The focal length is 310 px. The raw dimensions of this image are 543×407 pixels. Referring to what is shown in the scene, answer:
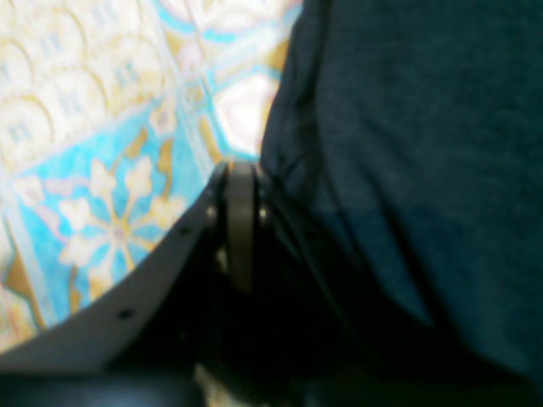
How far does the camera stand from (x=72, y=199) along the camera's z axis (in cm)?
12.6

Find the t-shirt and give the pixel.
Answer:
(449, 142)

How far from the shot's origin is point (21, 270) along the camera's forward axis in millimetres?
130

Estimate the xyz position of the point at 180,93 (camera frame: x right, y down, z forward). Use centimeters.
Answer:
(-3.6, -4.4, 12.1)

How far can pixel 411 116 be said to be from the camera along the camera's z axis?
10.6 cm

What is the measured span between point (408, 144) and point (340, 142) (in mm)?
22

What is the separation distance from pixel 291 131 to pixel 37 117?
11.0 centimetres

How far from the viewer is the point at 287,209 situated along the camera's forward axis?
0.091 meters

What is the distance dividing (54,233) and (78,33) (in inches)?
3.39

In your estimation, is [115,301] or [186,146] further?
[186,146]

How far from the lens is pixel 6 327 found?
0.131m

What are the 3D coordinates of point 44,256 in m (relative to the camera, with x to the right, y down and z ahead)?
(-0.100, 0.023, 0.129)

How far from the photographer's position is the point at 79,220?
12.7 centimetres

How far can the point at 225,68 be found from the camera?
11.9 centimetres

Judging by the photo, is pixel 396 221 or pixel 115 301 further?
pixel 396 221

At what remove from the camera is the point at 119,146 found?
0.124m

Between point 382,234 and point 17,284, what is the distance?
0.511ft

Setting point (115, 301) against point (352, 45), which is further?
point (352, 45)
